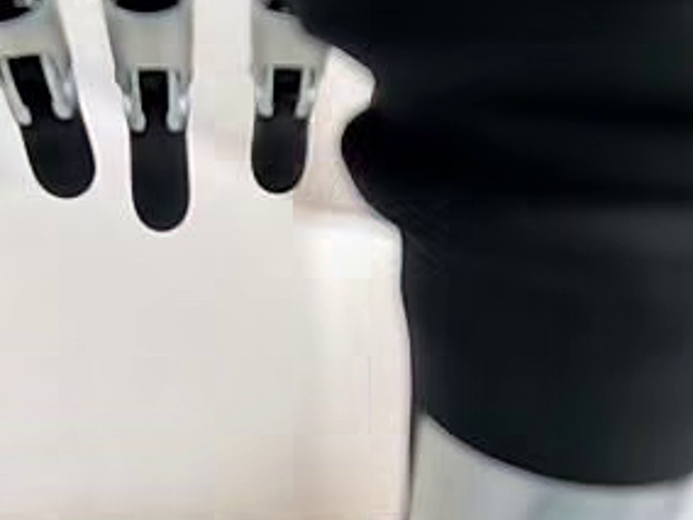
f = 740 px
Please report the distance between the lens and the spot at (81, 469). [cm] Digits only.
=> 25.4
What is the distance between the camera and the spot at (286, 352) (cm)? Digits only.
=> 35.9
What distance is there between the spot at (450, 435) and the spot at (499, 440) (cm)? Digits only.
=> 0.5
